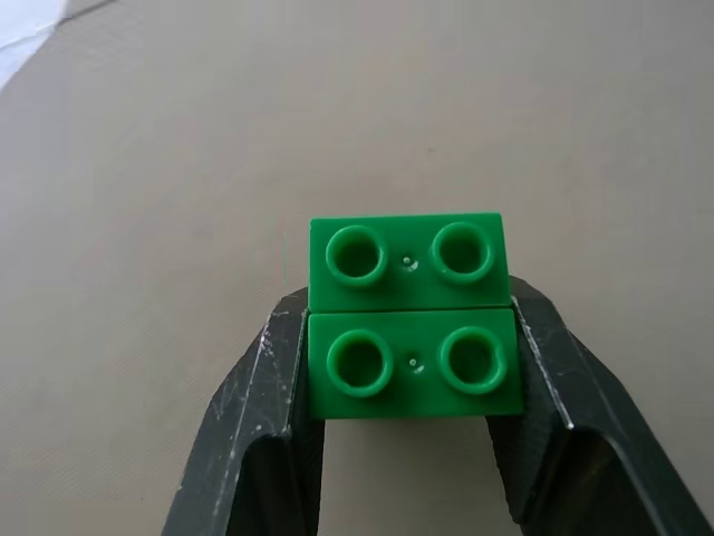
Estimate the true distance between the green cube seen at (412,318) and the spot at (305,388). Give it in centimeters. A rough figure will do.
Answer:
2
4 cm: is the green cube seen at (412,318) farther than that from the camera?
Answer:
yes
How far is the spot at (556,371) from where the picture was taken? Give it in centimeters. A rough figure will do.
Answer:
6
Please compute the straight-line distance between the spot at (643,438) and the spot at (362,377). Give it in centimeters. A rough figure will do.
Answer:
4
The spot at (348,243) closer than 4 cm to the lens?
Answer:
no
